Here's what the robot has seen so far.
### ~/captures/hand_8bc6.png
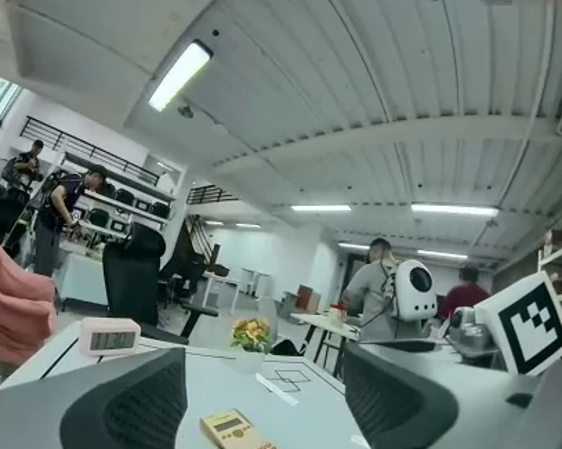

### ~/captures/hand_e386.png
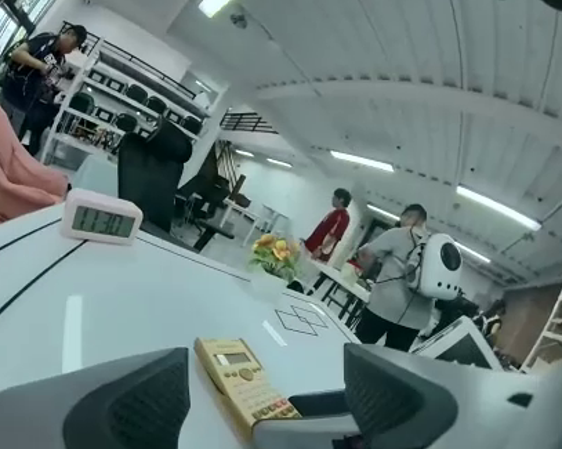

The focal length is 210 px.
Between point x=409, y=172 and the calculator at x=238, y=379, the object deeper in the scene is point x=409, y=172.
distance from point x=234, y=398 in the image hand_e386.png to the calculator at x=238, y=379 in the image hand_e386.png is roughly 0.03 meters
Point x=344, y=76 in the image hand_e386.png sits 2.36 meters from the camera.
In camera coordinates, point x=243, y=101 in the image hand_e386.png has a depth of 3.62 meters.
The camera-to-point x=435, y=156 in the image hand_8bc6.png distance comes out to 2.29 meters.
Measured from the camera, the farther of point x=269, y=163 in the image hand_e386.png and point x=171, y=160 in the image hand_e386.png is point x=269, y=163 in the image hand_e386.png.
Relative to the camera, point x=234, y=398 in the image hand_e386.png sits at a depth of 0.16 meters.
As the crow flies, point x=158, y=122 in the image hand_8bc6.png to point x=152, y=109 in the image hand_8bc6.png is 0.32 meters.
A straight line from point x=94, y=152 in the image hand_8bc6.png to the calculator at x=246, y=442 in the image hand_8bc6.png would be 4.78 meters long.
